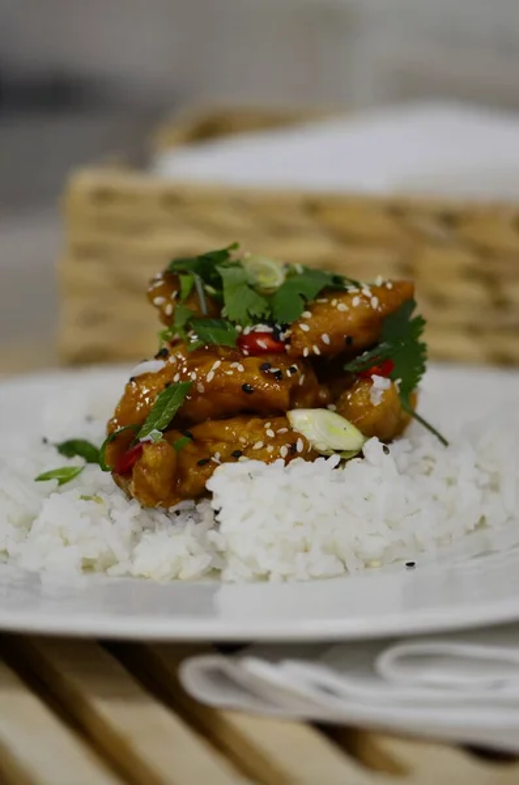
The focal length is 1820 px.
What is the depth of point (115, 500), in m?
0.640
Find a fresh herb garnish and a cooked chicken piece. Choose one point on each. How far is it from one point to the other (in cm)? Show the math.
Fresh herb garnish: pixel (401, 356), depth ~ 67.5 cm
Cooked chicken piece: pixel (221, 386), depth ~ 64.3 cm
Offset across the image ~ 6.7 cm
Depth offset = 67.5 - 64.3 = 3.2 cm
Straight-line distance = sqrt(offset across the image**2 + depth offset**2) = sqrt(6.7**2 + 3.2**2) = 7.4 cm
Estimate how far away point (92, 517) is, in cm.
62.8
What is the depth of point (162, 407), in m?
0.638
